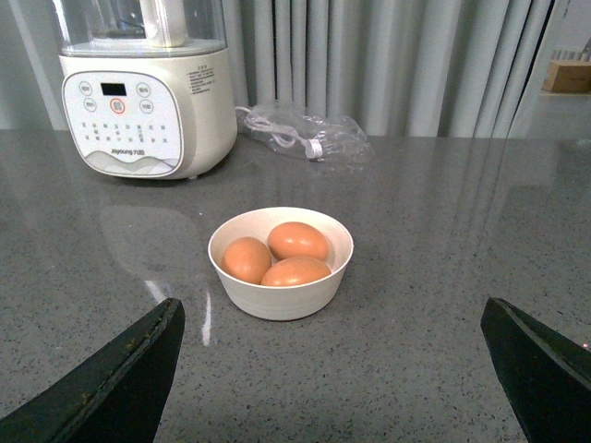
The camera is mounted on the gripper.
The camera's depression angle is 30°.
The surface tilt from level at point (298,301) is 75°.
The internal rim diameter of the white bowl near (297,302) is 11.1 cm.
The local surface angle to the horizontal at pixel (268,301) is 75°.
